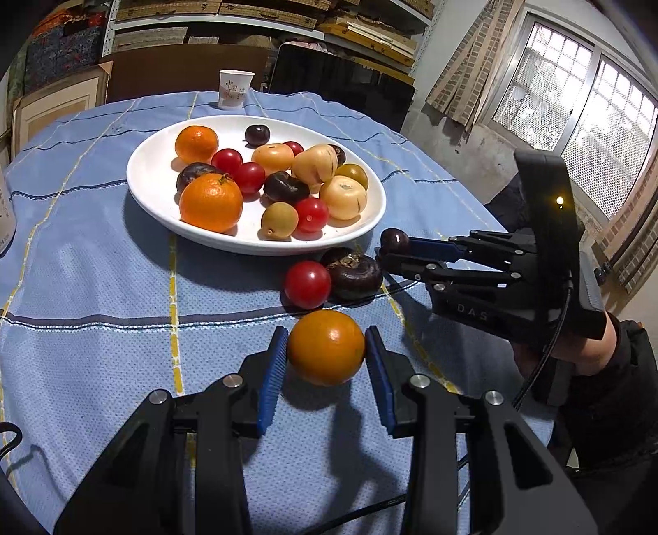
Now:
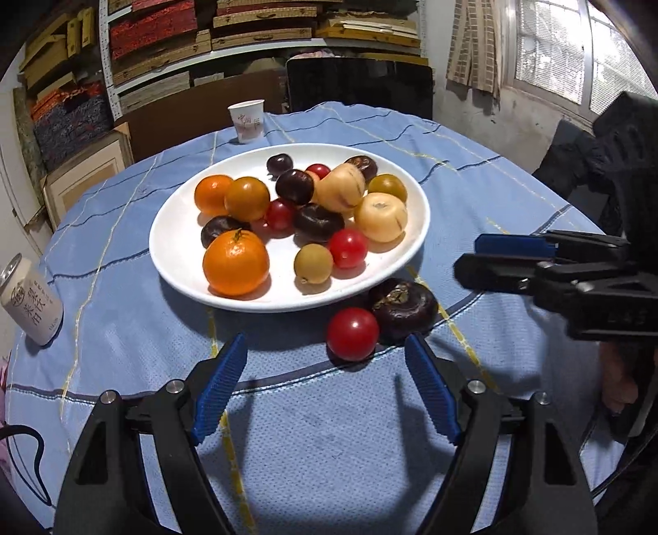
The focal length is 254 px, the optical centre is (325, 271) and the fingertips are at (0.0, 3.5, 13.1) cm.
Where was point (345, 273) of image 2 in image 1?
[305, 235]
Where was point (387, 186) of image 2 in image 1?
[353, 174]
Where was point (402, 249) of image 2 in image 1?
[356, 227]
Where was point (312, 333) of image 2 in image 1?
[270, 279]
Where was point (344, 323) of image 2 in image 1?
[302, 272]
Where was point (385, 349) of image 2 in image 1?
[331, 306]
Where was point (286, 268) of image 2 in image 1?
[251, 221]
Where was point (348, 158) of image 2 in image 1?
[320, 144]
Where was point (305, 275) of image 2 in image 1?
[273, 227]
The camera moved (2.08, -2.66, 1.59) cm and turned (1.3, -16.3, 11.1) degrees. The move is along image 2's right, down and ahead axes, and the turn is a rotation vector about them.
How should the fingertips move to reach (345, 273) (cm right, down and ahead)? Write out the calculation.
Match in image 1: (305, 235)
Lens distortion: small
With the camera's turn undone = (305, 235) rotated by (-1.3, 16.3, -11.1) degrees = (371, 238)
Disparity in y = 238 − 273 = -35 px
Pixels from centre = 238 − 271 = -33 px
Depth = (focal length × move down − pixels from centre × move ahead) ÷ disparity = (254 × (-2.66) − (-33) × 1.59) ÷ (-35) = (-675.64 − (-52.47)) ÷ (-35) = -623.17 ÷ (-35) = 17.8 cm
Right of the camera = (x − centre x) × depth ÷ focal length = (345 − 325) × 17.8 ÷ 254 = 1.4 cm
Down from the camera = (y − centre y) × depth ÷ focal length = (273 − 271) × 17.8 ÷ 254 = 0.1 cm
From the fingertips = (right, down, depth) − fingertips = (1.4, 0.1, 17.8) − (0.0, 3.5, 13.1) = (1.4, -3.4, 4.7) cm
Between the fingers? no
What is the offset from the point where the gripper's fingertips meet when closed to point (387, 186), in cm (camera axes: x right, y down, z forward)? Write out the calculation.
Match in image 1: (353, 174)
Lens distortion: too large to triangulate
Depth ≈ 21.2 cm
Right of the camera ≈ 5.6 cm
Down from the camera ≈ -7.6 cm
From the fingertips = (right, down, depth) − fingertips = (5.6, -7.6, 21.2) − (0.0, 3.5, 13.1) = (5.6, -11.1, 8.1) cm
Between the fingers? no
